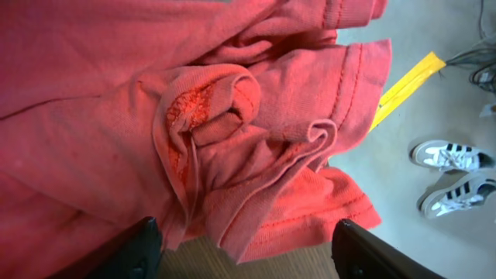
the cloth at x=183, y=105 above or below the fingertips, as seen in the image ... above
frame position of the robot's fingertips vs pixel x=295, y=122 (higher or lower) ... lower
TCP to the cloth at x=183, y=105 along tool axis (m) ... 0.020
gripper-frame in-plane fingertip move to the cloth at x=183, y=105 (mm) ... left by 24; up by 43
